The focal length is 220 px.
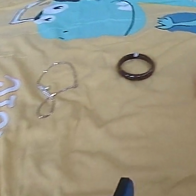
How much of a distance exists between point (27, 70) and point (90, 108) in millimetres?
202

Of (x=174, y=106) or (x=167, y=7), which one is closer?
(x=174, y=106)

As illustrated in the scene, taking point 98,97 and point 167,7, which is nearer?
point 98,97

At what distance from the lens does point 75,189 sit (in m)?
0.275

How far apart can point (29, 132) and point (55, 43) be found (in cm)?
26.5

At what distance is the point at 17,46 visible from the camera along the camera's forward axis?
572 mm

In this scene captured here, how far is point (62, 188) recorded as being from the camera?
0.916ft

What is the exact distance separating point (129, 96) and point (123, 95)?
1.1 cm

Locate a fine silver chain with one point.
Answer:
(51, 90)

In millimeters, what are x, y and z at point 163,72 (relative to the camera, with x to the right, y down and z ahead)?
(126, -52, 418)

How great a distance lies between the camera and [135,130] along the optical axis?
0.331 metres

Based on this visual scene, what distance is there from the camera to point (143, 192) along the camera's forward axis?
257mm

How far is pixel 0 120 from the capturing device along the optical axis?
15.36 inches

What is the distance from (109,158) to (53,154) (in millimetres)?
86

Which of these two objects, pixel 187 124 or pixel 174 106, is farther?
pixel 174 106

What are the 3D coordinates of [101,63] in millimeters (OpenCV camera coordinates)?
(5, -71, 461)

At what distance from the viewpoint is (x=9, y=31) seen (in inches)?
25.89

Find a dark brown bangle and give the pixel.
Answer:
(136, 66)

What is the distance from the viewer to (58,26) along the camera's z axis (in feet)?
2.012
